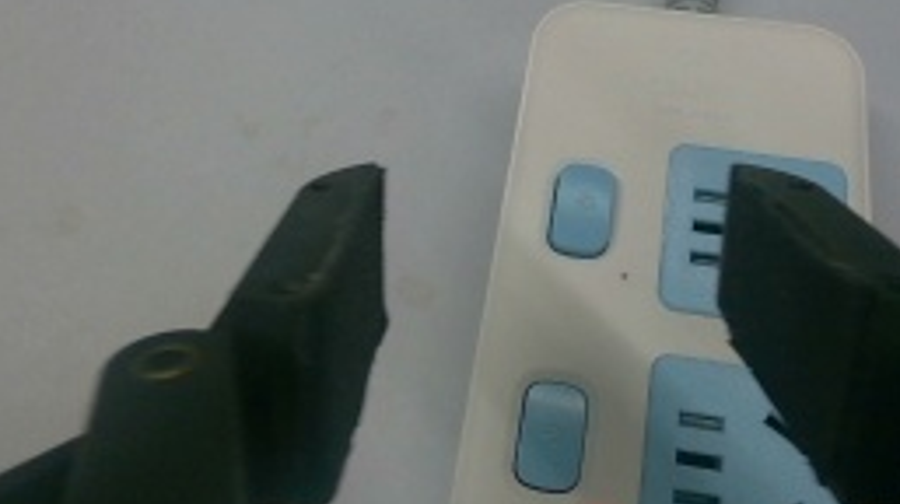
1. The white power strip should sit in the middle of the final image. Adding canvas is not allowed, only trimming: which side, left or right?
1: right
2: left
2
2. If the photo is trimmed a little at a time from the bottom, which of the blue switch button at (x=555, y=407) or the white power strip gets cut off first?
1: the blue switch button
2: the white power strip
2
